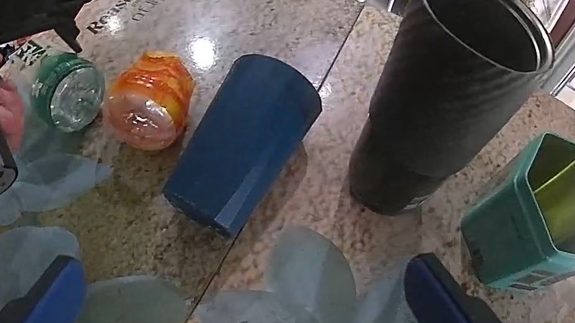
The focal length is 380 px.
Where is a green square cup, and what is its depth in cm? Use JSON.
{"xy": [538, 228], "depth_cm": 18.3}
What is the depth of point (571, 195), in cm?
22.3
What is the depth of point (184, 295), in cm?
24.8
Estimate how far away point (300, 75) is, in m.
0.254
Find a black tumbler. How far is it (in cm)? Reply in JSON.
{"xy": [472, 52], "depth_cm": 12.5}
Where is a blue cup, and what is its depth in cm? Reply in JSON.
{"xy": [262, 111], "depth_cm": 24.5}
